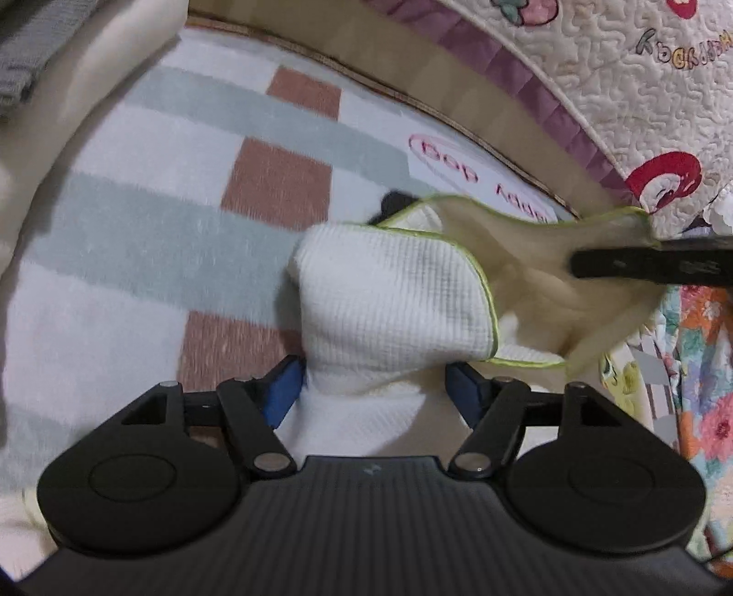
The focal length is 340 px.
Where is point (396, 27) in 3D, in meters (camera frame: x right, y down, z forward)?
(0.030, -0.288, 0.304)

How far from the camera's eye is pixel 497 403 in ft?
0.27

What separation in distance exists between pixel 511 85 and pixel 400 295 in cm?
38.0

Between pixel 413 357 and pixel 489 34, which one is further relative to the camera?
pixel 489 34

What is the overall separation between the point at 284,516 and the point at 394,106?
1.290ft

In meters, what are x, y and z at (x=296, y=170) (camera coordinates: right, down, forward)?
(-0.051, -0.079, 0.226)

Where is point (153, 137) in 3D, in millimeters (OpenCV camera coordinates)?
(-141, -96, 175)

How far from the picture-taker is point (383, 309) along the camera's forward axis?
128 mm

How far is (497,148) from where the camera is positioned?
1.468ft

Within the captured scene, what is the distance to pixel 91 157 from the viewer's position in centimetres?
14.4

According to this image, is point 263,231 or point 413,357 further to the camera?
point 263,231

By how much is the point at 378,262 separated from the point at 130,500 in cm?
11.9

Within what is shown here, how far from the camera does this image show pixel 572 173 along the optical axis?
469 millimetres

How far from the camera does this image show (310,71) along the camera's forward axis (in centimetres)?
30.3

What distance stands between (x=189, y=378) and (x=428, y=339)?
0.11 meters

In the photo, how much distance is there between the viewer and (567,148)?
0.43 m

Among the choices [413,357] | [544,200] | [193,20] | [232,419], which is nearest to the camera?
[232,419]

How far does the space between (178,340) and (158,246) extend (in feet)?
0.17

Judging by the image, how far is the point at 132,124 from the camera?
0.555 ft

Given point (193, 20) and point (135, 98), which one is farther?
point (193, 20)

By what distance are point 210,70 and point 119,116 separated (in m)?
0.10

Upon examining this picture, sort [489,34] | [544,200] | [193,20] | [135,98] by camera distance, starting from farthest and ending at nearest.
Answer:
1. [544,200]
2. [489,34]
3. [193,20]
4. [135,98]

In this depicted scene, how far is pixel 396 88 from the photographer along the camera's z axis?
37.7 cm
